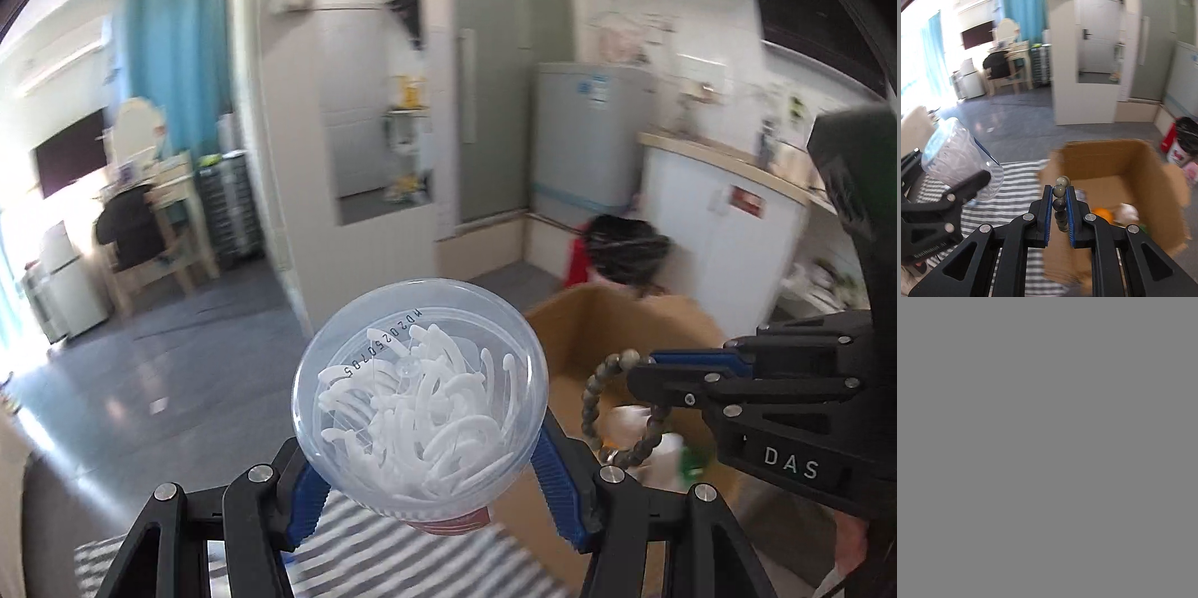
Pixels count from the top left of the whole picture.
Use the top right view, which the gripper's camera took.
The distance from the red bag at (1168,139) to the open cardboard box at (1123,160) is 1085 mm.
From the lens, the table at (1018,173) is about 405 mm away.
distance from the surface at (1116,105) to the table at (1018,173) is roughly 1256 mm
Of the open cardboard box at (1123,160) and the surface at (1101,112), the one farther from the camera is the surface at (1101,112).
